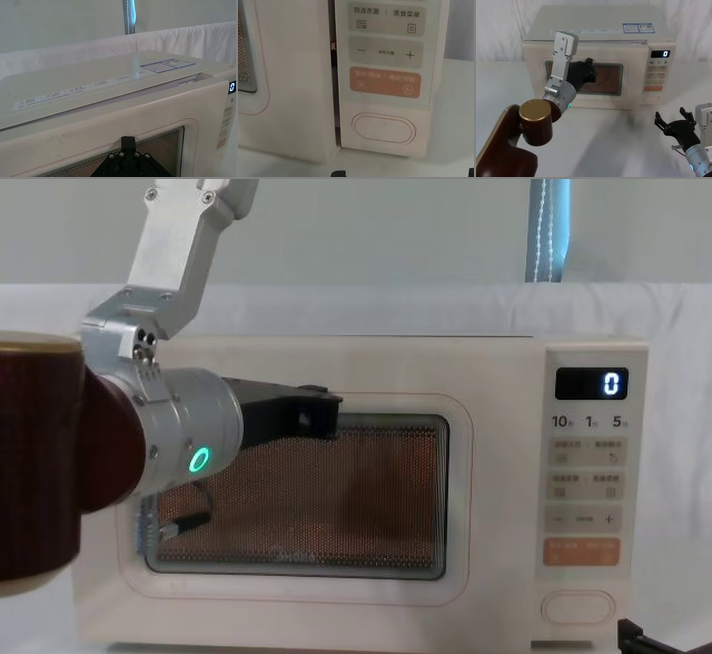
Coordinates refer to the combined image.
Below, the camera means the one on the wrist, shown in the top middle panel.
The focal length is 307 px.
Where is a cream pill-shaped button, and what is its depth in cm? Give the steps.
Location: (383, 127)
Edges: (351, 124), (415, 132)
Size in the image = √((415 - 351)² + (132 - 124)²) = 64 px
Actual size ≈ 5.7 cm
Depth = focal length · actual size / size in the image = 307 · 5.7 / 64 = 27.3 cm
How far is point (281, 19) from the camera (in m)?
0.234
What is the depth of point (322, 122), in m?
0.276
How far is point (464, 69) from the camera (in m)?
0.489
